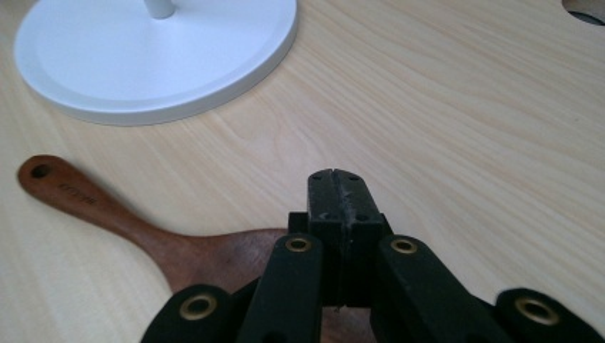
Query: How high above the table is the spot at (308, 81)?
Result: 0.0 centimetres
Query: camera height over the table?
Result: 15.1 centimetres
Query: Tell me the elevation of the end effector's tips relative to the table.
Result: 5.2 centimetres
